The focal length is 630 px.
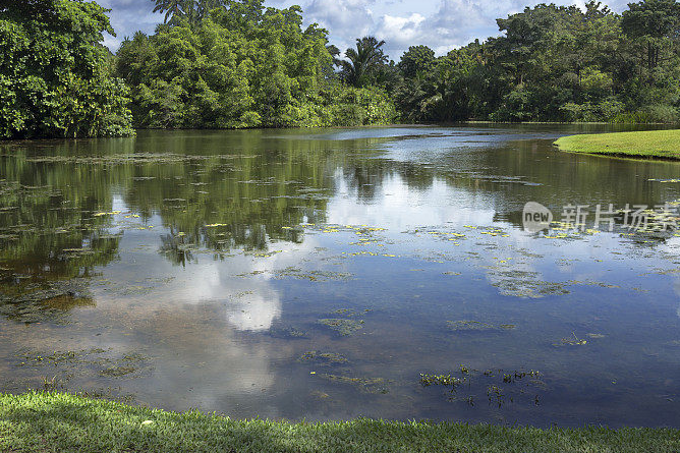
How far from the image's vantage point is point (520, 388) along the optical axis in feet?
13.5

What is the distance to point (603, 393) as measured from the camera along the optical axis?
406 cm

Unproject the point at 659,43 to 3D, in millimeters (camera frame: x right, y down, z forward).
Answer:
(32413, -18616, 63180)

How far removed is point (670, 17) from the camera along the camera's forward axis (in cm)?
6193

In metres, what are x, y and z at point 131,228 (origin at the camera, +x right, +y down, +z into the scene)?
(-3.14, 0.03, 9.43)

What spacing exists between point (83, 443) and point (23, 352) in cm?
181

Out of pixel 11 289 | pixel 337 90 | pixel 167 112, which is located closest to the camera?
pixel 11 289

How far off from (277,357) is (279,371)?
23 cm

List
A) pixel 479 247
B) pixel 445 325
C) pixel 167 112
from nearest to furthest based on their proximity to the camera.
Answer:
pixel 445 325
pixel 479 247
pixel 167 112

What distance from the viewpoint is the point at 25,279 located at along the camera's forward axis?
261 inches

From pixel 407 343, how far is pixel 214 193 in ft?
29.1

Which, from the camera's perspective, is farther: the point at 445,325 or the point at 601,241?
the point at 601,241

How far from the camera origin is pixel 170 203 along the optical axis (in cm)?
1178

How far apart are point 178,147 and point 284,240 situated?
21793 millimetres

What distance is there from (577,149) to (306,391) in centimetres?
2259

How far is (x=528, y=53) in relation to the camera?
248 feet

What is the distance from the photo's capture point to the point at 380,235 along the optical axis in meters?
8.87

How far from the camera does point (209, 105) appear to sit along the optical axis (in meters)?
54.0

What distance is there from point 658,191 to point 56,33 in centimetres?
3055

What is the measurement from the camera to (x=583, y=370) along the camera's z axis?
440 cm

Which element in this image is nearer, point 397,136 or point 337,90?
point 397,136

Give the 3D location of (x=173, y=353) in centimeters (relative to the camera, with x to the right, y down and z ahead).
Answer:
(-124, 95, 467)

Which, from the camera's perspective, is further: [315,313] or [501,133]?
[501,133]
